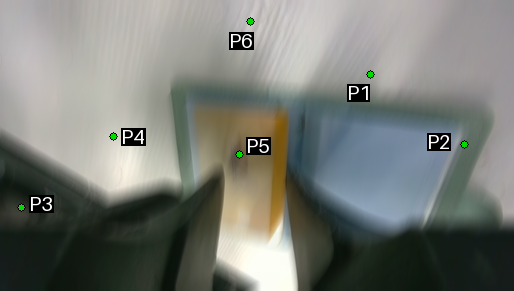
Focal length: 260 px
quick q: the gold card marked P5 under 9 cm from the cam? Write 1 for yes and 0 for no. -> 0
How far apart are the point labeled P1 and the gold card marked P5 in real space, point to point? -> About 7.8 cm.
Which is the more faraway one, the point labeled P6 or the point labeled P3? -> The point labeled P3.
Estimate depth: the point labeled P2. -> About 12.2 cm.
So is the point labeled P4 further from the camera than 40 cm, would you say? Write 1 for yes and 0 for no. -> 0
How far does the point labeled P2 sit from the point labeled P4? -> About 21.3 cm.
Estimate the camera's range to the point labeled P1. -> About 12.2 cm.
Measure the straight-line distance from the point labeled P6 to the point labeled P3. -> About 28.0 cm.
